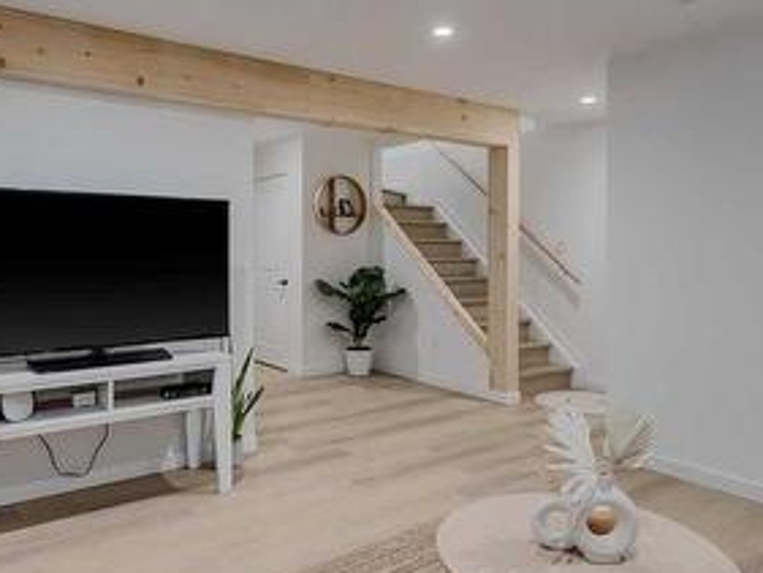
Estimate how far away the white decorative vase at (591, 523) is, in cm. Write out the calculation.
Endpoints: (530, 522), (638, 522)
Physical size ~ 30.4 cm
Size in pixels = 638 - 530 = 108 px
Focal length ~ 660 px
Depth = focal length * physical size / size in pixels = 660 * 30.4 / 108 = 185.8 cm
